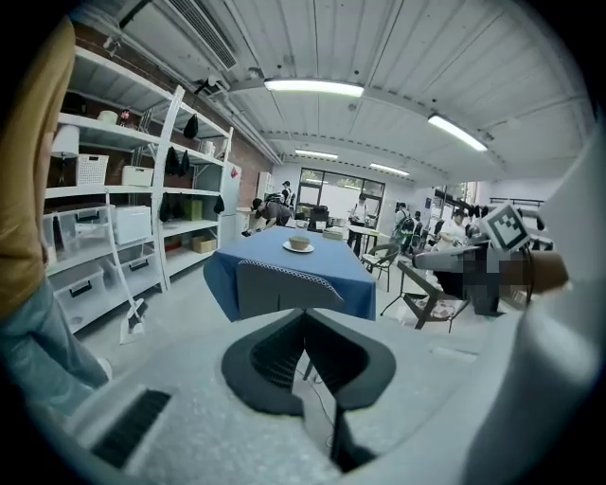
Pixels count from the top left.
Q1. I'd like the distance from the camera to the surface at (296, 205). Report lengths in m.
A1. 5.31 meters

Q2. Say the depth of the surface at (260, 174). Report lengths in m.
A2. 4.27 meters

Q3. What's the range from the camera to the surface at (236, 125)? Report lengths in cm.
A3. 228 centimeters

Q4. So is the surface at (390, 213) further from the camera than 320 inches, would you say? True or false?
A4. False

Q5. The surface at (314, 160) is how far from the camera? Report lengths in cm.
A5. 493 centimeters

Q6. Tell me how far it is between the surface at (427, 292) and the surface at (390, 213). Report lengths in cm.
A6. 528 centimeters

